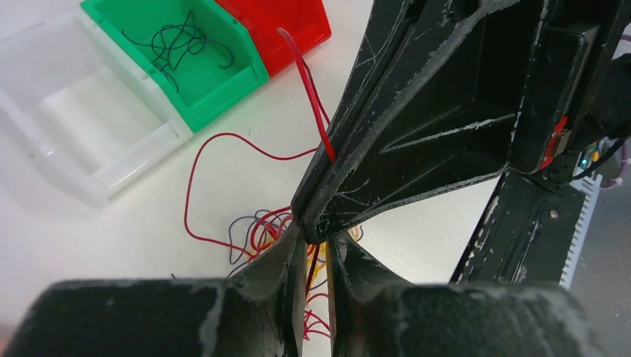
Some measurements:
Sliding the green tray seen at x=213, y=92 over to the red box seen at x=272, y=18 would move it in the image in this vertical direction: up.
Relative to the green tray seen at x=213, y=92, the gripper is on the right.
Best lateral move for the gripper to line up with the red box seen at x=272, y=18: left.
